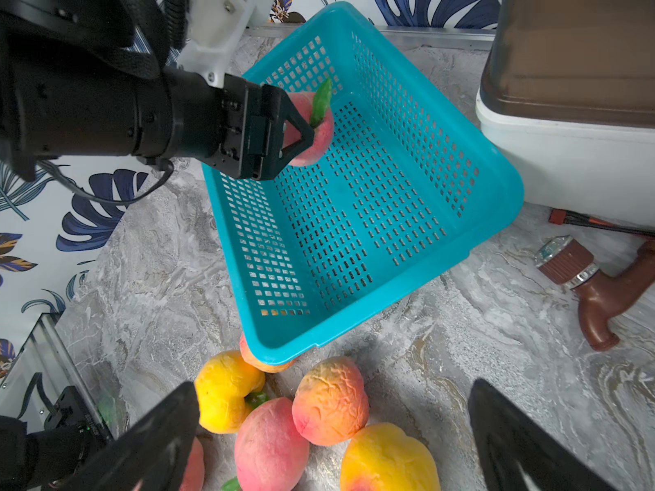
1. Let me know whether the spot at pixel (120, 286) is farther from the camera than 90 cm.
nope
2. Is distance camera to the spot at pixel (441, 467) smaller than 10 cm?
nope
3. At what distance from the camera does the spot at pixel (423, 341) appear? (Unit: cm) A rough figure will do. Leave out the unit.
29
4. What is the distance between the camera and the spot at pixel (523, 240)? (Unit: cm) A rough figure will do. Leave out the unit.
28
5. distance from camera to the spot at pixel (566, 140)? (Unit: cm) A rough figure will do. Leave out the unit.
18
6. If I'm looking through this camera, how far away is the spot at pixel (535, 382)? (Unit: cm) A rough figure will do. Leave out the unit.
24
